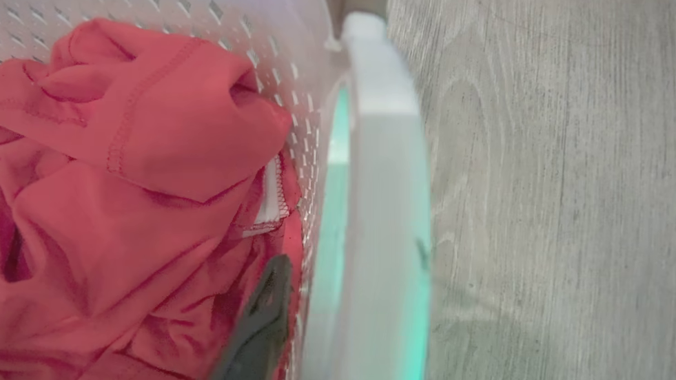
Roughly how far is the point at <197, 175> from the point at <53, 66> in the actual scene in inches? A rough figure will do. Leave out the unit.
4
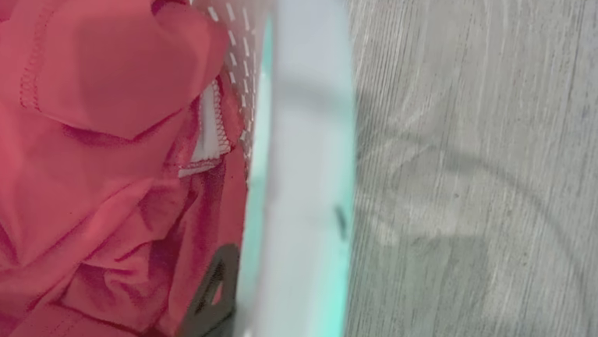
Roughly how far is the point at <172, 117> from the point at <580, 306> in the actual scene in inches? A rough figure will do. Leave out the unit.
9
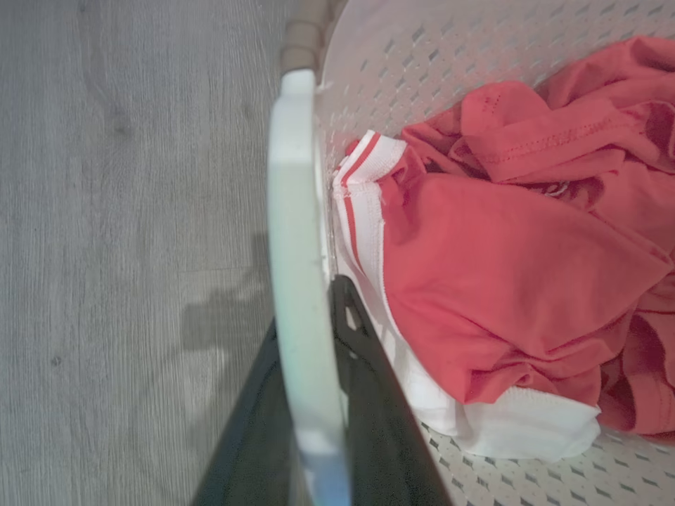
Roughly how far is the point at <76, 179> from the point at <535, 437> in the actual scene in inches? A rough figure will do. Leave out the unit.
18
